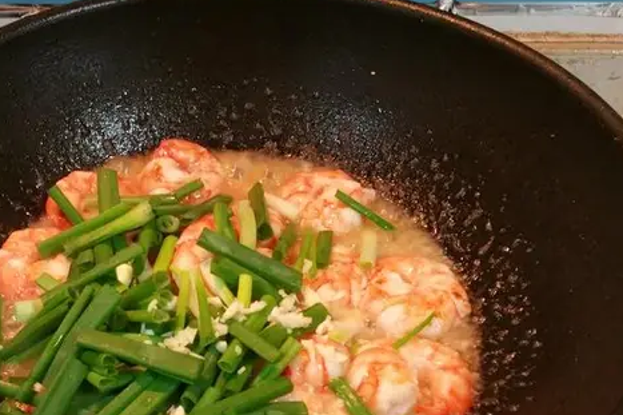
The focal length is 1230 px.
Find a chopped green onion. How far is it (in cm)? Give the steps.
Position in the image: (143, 354)
Endpoints: (78, 334), (199, 371)
Span in pixels = √((199 − 78)² + (371 − 334)²) = 127 px
Real span ≈ 4.7 cm
Distance from the camera = focal length × real span / span in pixels = 1230 × 4.7 / 127 = 45.5 cm
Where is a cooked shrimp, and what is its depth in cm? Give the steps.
Position in the image: (415, 296)
Endpoints: (367, 290), (468, 304)
Span in pixels = √((468 − 367)² + (304 − 290)²) = 102 px
Real span ≈ 4.2 cm
Distance from the camera = focal length × real span / span in pixels = 1230 × 4.2 / 102 = 50.6 cm
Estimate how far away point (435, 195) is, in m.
0.548
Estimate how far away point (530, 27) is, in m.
0.591
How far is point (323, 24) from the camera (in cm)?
53.5
